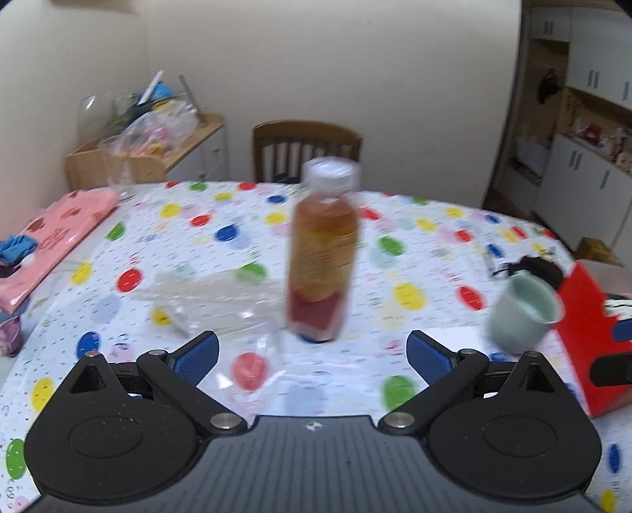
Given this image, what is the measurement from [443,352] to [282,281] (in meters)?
0.291

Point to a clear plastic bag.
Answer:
(205, 304)

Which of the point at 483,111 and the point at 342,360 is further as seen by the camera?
the point at 483,111

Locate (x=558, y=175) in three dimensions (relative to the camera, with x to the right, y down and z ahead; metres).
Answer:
(2.023, -0.720, 1.735)

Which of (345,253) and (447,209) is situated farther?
(447,209)

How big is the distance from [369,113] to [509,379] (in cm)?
120.7

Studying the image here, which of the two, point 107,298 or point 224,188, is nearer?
point 107,298

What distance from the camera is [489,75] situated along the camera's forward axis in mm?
924

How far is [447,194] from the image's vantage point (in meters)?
1.294

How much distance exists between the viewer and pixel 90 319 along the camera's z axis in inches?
11.58

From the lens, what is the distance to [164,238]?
1.448 feet

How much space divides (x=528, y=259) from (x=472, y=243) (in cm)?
11.7

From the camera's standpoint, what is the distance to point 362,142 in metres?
1.043

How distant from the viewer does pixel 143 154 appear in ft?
2.081

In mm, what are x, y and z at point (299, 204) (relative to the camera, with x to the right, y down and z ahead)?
(-11, -47, 236)

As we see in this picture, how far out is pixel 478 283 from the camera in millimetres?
400

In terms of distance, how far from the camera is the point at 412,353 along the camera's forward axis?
0.122 meters

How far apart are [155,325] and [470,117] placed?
4.449 feet
